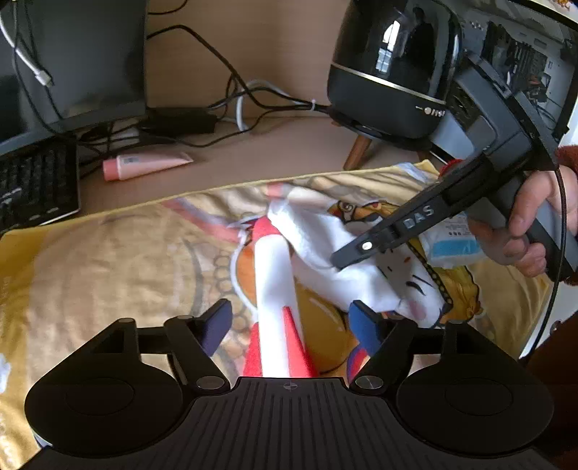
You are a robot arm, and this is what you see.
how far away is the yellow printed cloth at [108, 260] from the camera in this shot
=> Approximately 20.4 centimetres
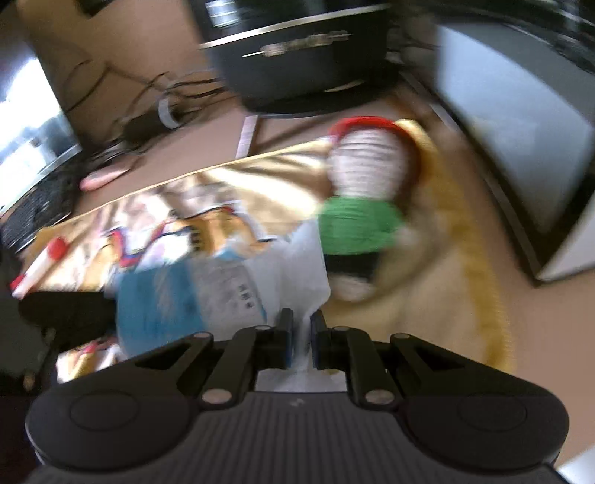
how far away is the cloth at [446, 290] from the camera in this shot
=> Approximately 15.9 centimetres
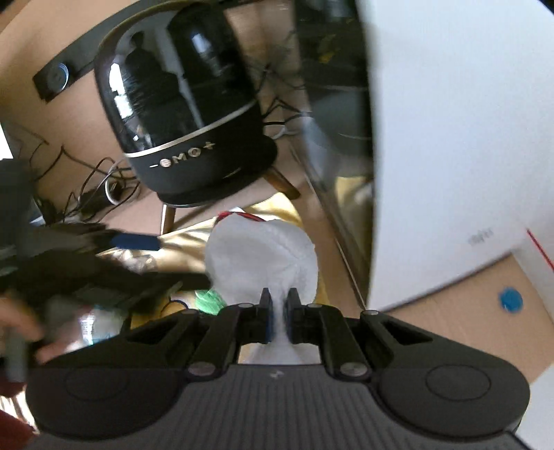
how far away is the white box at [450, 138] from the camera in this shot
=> Approximately 9.2 centimetres
